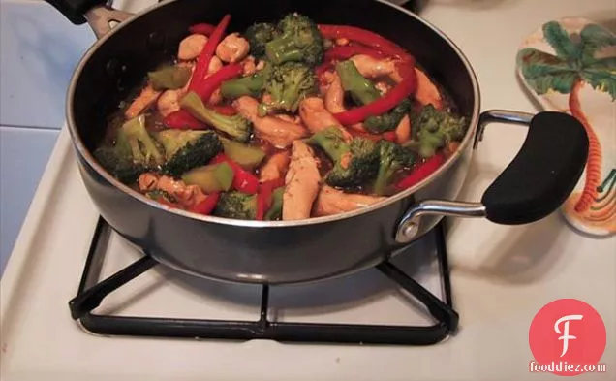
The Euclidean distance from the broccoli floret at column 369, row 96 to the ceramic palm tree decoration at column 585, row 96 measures 8 inches.
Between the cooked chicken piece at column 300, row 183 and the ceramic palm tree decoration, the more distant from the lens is the ceramic palm tree decoration.
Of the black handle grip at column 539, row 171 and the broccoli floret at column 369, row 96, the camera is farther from the broccoli floret.
